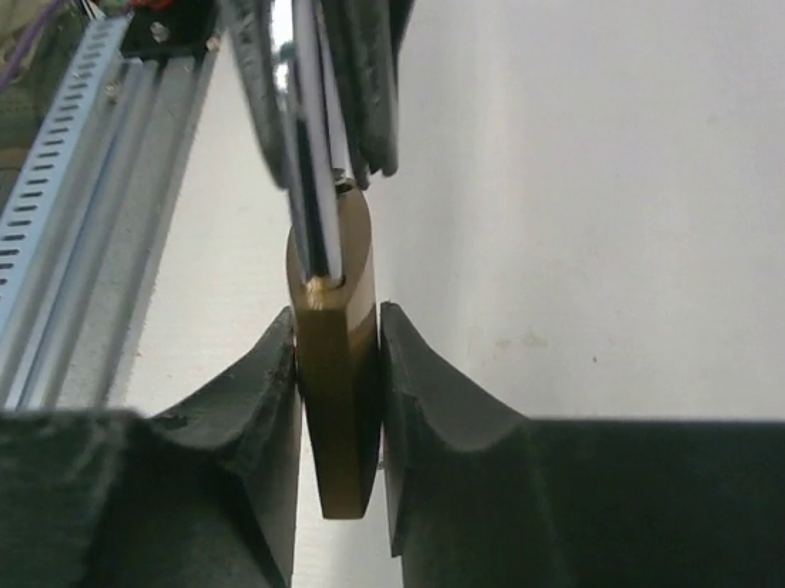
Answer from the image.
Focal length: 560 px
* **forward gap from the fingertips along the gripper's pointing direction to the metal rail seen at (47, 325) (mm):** 87
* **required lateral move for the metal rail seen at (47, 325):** left
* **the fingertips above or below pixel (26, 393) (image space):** above
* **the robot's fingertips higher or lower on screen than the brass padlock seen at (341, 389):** higher
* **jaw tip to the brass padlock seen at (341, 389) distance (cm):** 4.4
